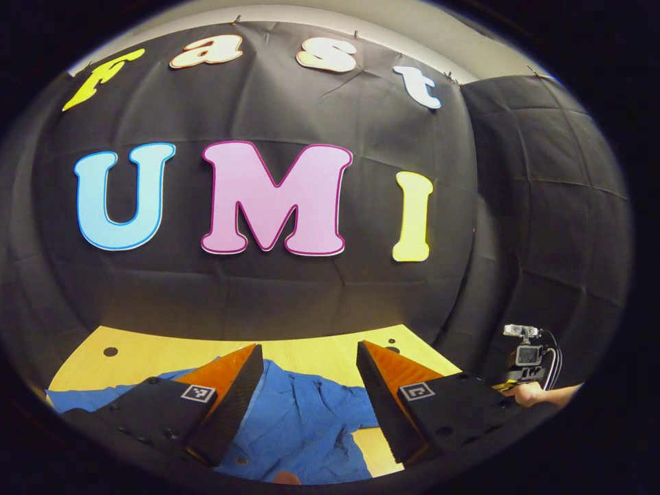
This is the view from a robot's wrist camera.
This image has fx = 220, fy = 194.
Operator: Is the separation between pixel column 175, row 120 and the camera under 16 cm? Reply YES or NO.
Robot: NO
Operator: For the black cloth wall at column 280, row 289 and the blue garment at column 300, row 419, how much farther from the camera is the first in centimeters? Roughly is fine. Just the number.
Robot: 29
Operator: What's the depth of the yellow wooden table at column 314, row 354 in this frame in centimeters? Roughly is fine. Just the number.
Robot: 62
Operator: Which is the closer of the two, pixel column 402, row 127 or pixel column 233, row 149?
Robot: pixel column 233, row 149
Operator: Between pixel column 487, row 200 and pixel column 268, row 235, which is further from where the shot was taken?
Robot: pixel column 487, row 200
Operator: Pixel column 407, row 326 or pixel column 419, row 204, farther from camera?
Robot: pixel column 407, row 326
